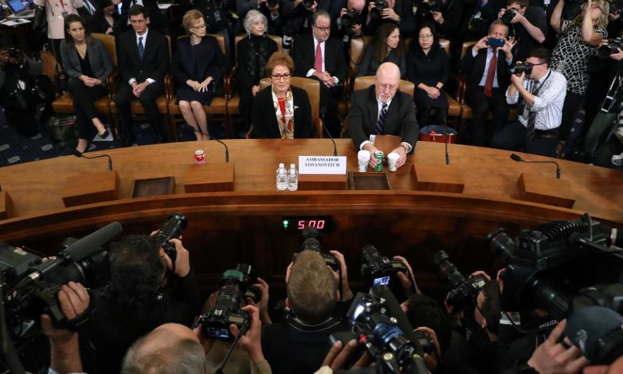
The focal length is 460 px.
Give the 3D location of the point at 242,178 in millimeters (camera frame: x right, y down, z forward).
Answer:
(-397, -50, 2670)

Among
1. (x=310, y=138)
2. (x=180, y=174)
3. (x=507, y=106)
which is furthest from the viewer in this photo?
(x=507, y=106)

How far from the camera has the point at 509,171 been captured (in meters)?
2.78

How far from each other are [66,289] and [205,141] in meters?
1.71

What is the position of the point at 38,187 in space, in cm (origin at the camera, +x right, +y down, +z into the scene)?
(-151, 0, 257)

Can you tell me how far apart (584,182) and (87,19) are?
4.64 meters

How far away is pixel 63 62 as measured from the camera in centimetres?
432

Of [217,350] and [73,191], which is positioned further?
[73,191]

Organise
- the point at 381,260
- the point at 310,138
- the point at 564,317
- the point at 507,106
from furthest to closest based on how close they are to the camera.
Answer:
the point at 507,106 > the point at 310,138 > the point at 381,260 > the point at 564,317

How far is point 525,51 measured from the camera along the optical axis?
446 cm

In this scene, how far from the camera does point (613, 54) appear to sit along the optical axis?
145 inches

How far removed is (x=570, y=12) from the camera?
4469mm

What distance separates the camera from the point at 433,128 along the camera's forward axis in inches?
153

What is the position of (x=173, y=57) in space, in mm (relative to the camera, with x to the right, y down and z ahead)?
(-1302, -1222, 4383)

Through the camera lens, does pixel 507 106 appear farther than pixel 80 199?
Yes

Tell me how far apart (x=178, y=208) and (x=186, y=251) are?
41 cm

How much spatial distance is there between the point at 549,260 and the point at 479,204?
89cm

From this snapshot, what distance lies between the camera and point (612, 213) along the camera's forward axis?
2443 mm

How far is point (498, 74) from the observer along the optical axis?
4.23 meters

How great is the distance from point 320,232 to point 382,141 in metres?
0.86

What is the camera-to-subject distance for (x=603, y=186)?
267 cm

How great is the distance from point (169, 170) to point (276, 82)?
108cm

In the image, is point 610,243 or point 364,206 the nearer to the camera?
point 610,243
